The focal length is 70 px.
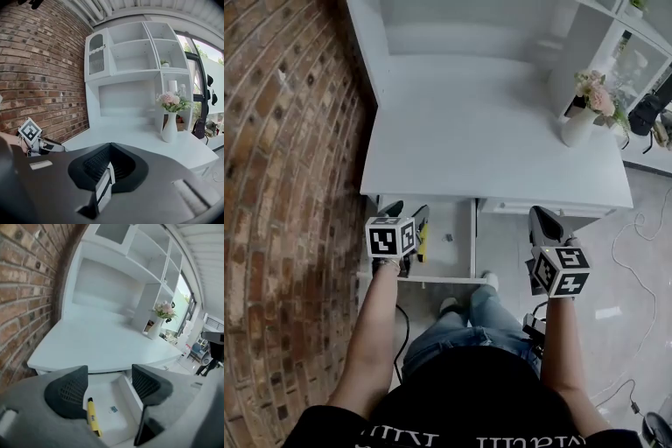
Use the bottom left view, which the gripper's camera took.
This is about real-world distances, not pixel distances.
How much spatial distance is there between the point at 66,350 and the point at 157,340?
0.709m

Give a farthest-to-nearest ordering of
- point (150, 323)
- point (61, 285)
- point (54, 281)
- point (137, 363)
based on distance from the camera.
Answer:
1. point (150, 323)
2. point (61, 285)
3. point (54, 281)
4. point (137, 363)

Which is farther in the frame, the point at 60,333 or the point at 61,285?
the point at 61,285

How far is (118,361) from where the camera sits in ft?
0.838

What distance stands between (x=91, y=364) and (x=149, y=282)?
85.0cm

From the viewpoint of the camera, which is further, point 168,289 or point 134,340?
point 168,289

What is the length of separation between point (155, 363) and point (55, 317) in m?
0.863

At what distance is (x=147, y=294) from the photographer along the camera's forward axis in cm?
64.2

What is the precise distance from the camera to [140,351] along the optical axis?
0.365 metres

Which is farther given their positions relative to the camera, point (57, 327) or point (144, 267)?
point (144, 267)

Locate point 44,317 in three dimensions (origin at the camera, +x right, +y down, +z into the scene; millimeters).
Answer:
(-459, -119, 371)

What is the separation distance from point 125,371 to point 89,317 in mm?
520

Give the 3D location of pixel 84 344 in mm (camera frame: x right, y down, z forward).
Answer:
(-111, 35, 277)

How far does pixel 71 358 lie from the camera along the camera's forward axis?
0.653 ft

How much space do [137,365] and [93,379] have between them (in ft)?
0.944

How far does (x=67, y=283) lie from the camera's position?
1.036 feet

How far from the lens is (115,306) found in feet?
2.652

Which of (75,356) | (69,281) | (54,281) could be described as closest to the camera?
(75,356)

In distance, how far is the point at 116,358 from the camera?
266 millimetres

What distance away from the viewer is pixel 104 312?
0.700 metres

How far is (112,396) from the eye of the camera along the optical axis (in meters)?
0.302

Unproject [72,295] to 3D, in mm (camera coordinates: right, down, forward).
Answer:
(-349, -353, 534)

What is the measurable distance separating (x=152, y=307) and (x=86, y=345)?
2.126 ft
